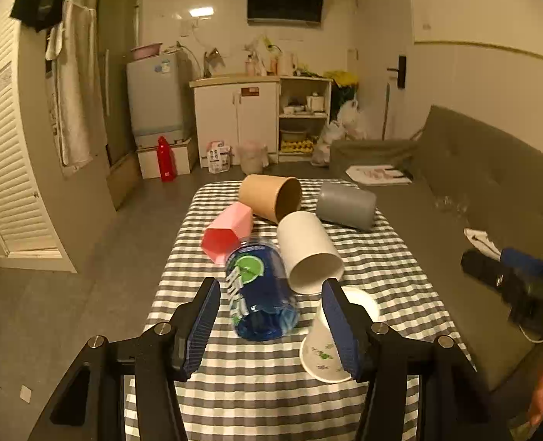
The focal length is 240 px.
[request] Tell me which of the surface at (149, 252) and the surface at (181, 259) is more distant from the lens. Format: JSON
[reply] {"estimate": "surface at (149, 252)"}
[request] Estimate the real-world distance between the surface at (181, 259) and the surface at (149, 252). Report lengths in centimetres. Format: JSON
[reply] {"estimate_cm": 92.0}
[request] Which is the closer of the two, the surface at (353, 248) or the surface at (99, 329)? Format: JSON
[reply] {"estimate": "surface at (353, 248)"}
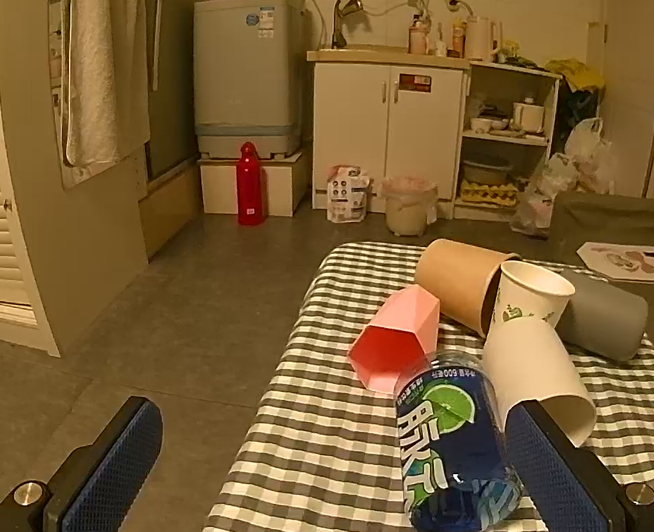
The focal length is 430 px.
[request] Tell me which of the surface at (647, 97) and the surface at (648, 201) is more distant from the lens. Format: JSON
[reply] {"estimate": "surface at (647, 97)"}
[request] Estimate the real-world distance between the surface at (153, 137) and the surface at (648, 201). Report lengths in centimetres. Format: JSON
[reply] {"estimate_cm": 186.8}
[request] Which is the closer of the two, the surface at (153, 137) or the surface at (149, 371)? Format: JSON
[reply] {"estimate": "surface at (149, 371)"}
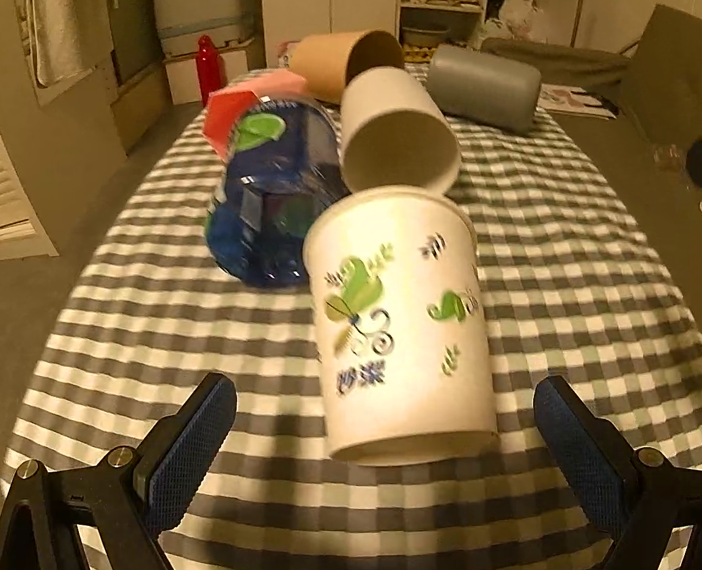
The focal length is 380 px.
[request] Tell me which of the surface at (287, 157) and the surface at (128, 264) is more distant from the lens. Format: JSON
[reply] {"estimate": "surface at (128, 264)"}
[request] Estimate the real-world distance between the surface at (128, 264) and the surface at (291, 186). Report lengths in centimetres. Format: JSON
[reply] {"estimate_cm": 13.6}
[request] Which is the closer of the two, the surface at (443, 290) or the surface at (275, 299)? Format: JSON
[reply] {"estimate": "surface at (443, 290)"}
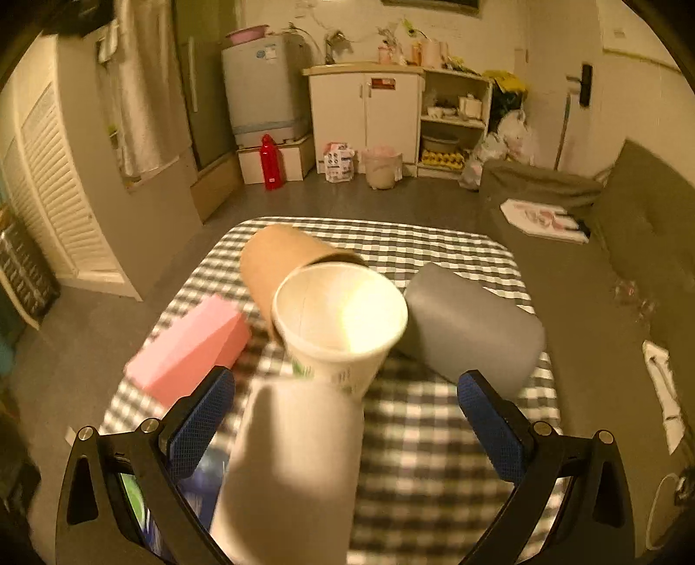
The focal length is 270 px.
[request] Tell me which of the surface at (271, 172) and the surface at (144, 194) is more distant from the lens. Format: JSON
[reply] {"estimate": "surface at (271, 172)"}
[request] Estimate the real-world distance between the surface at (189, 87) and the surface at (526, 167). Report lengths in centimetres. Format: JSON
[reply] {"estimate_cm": 173.5}
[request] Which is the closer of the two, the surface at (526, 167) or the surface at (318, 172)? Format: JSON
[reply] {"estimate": "surface at (526, 167)"}
